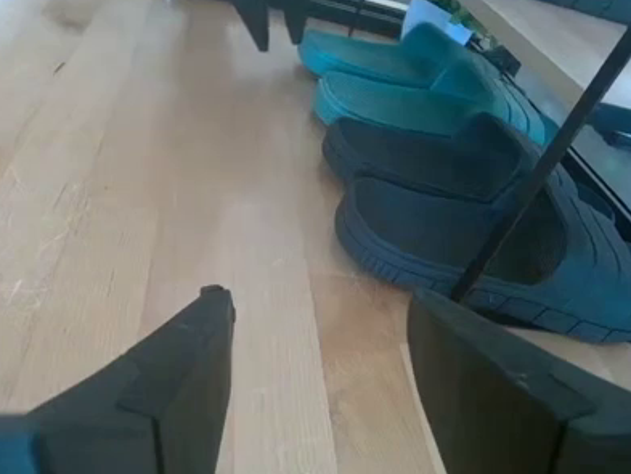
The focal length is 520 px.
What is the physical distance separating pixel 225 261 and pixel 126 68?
0.247 meters

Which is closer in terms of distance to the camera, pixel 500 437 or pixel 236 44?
pixel 500 437

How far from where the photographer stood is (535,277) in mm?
326

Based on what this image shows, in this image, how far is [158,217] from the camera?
1.049 feet

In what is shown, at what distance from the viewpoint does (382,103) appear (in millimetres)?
476

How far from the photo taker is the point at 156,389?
6.2 cm

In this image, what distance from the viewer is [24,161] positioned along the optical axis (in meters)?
0.321

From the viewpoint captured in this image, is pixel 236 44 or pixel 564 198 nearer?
pixel 564 198

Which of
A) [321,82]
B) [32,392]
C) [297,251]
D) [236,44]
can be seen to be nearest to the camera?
[32,392]

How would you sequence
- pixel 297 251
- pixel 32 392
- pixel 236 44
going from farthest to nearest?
1. pixel 236 44
2. pixel 297 251
3. pixel 32 392

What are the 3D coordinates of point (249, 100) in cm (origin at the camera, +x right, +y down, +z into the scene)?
(-6.1, -12.5, 47.2)

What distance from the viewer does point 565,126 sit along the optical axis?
254 millimetres

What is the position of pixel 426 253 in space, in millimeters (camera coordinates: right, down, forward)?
(67, 10, 326)

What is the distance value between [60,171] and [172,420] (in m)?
0.308

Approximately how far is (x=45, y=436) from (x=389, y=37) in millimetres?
754

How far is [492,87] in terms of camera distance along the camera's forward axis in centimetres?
48.7

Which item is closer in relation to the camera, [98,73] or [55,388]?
[55,388]

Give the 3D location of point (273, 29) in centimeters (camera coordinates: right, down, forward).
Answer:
(-5.1, -24.9, 62.2)

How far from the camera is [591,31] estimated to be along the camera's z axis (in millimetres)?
367

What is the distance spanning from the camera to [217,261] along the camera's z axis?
1.011ft

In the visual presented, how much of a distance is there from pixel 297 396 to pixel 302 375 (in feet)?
0.042

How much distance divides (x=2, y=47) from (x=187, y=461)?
465 mm

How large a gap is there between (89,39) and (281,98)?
0.190m
